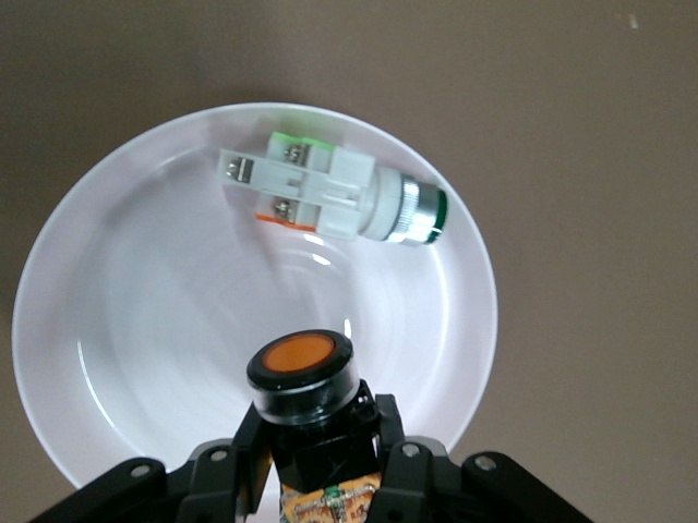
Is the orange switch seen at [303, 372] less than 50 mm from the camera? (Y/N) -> N
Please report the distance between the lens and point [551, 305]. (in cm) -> Roughly 21.1 cm
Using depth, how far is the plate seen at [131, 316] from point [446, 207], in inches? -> Roughly 5.0 in
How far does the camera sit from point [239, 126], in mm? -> Roughly 145 mm
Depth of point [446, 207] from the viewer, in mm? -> Roughly 156 mm
